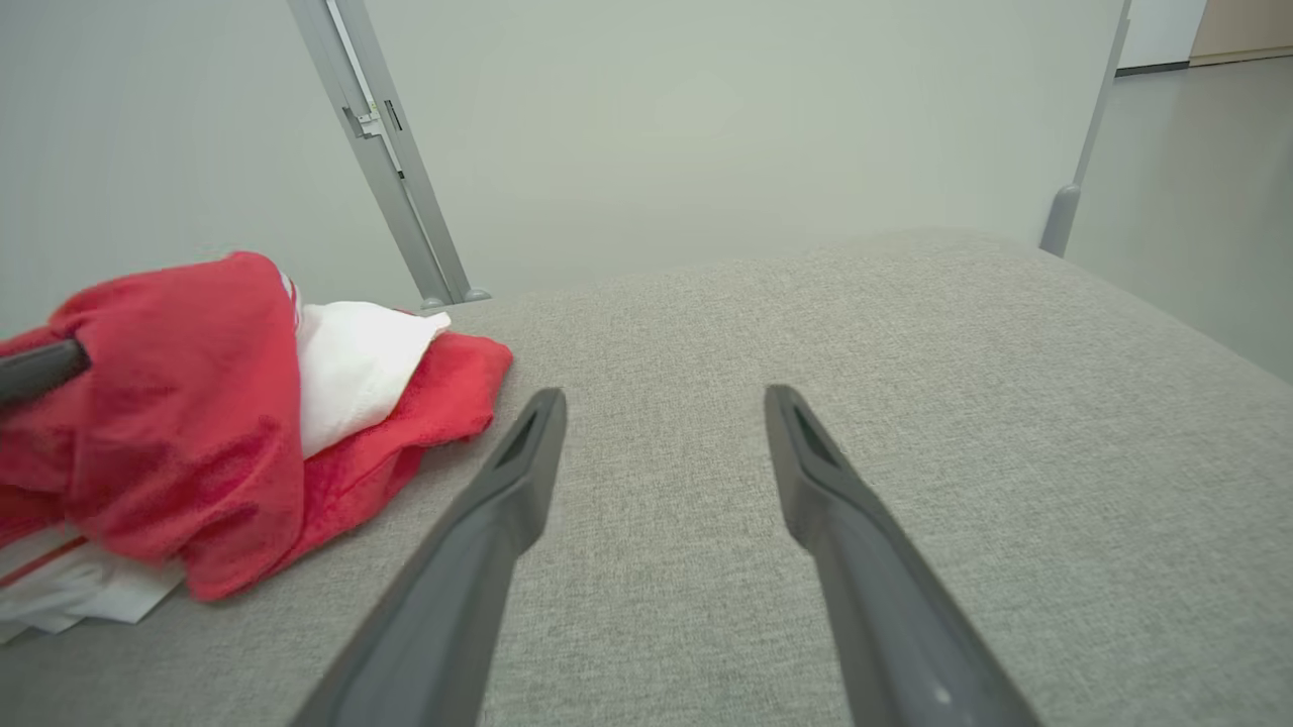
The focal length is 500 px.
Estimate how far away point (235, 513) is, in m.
0.181
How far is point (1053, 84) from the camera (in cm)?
67.2
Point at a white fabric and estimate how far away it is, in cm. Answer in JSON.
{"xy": [361, 341], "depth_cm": 24.3}
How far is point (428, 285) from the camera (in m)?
0.737
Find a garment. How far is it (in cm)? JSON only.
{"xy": [150, 452], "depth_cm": 16.4}
